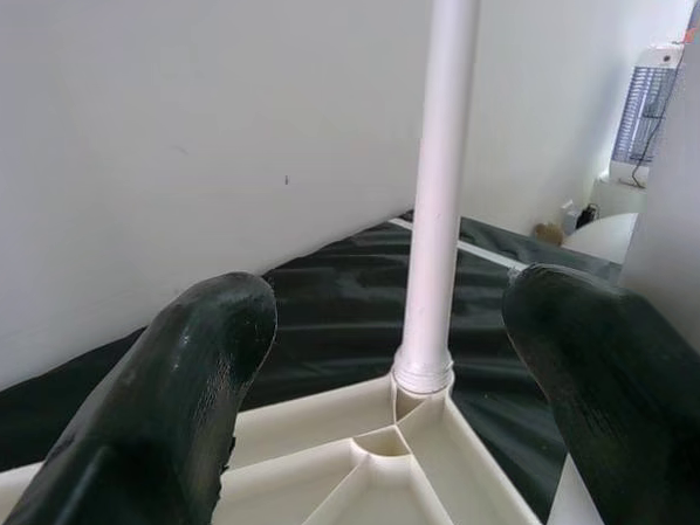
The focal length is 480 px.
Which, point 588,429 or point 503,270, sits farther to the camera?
point 503,270

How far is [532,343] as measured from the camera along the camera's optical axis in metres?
0.089

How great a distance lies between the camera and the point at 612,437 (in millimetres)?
68

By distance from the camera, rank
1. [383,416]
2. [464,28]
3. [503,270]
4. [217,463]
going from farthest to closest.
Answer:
[503,270]
[383,416]
[464,28]
[217,463]

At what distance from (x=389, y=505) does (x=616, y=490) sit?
0.994 ft

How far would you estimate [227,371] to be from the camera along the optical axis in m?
0.074

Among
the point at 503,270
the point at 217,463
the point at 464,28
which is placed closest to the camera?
the point at 217,463

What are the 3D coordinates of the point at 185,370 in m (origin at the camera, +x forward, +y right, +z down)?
(0.063, -0.022, 0.014)

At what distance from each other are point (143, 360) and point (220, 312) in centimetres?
1.6

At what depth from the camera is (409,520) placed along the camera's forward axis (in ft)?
1.072

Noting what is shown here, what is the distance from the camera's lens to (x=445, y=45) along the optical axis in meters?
0.296

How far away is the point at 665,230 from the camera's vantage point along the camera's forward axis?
7.9cm

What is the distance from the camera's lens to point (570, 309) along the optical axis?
0.261 ft

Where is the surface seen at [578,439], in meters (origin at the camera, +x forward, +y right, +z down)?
(0.075, 0.036, 0.028)

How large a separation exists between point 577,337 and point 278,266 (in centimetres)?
58.0

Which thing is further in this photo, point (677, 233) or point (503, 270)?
point (503, 270)

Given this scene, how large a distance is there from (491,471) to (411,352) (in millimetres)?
107

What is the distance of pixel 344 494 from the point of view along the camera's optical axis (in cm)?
33.8

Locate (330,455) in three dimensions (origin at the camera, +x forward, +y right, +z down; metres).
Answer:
(0.366, -0.015, 0.149)

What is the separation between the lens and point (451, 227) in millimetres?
336

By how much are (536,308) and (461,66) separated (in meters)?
0.251

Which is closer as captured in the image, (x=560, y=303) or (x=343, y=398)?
(x=560, y=303)

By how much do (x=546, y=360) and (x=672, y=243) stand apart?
2.8 centimetres
